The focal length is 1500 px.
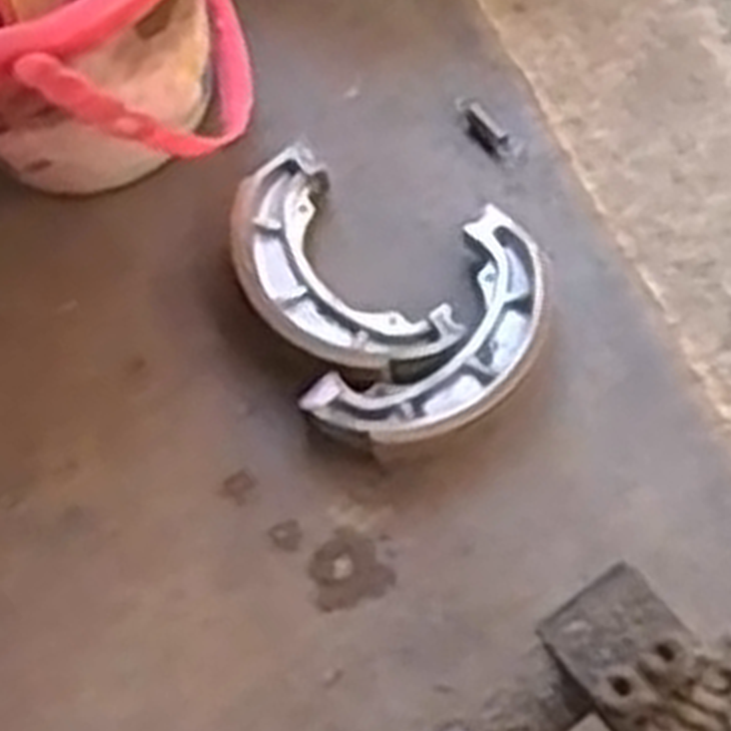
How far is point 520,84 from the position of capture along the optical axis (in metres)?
0.620

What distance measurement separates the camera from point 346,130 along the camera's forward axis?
61.7 centimetres

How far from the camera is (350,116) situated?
62.0cm

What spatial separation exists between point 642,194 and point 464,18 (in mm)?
112

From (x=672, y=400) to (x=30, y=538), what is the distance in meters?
0.242

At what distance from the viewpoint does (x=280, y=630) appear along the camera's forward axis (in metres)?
0.532

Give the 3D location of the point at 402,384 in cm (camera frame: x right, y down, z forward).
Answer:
(1.4, 0.7, 54.6)

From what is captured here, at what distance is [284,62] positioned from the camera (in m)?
0.634

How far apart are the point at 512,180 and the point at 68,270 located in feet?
0.589

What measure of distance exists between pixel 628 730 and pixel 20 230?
0.319m

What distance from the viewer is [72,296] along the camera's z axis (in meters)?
0.596

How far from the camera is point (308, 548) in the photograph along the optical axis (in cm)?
54.3

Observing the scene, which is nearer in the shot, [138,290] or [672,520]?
[672,520]

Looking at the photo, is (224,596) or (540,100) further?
(540,100)

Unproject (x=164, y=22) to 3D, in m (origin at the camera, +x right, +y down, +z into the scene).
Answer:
(-0.070, -0.121, 0.531)

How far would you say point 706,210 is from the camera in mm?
595

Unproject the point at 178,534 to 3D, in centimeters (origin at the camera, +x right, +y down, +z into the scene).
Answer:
(-6.8, 6.1, 55.2)

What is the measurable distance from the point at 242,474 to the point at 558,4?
0.825 ft

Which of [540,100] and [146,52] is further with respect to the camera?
[540,100]

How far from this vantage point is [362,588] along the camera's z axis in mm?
535

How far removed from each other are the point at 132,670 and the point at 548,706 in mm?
161
